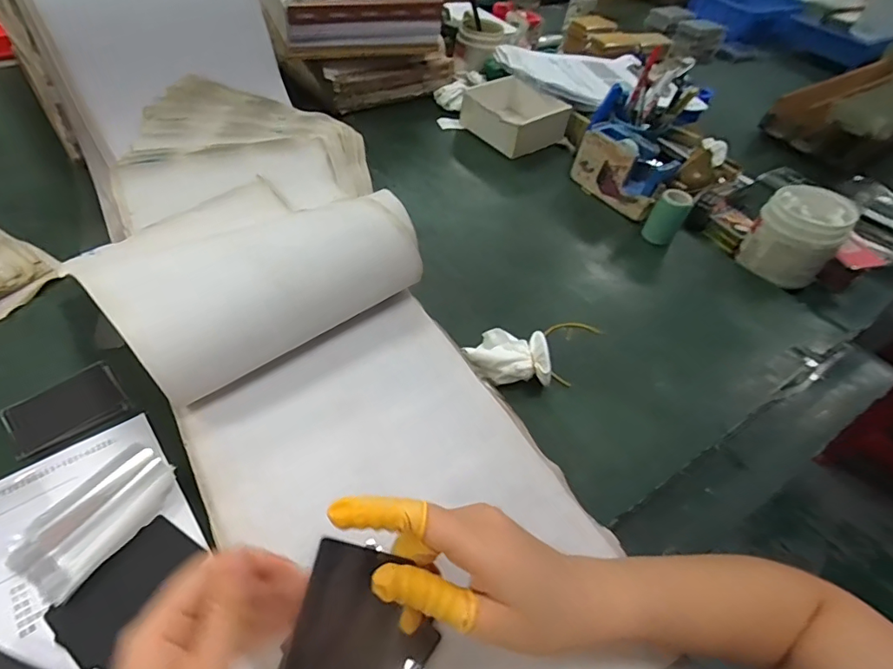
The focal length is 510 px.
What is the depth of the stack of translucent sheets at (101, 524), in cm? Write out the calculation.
Edge pixels: (26, 580), (161, 455)
Physical span ≈ 14.2 cm
Span in pixels = √((161 - 26)² + (580 - 455)²) = 184 px
Depth = focal length × physical span / span in pixels = 510 × 14.2 / 184 = 39.4 cm
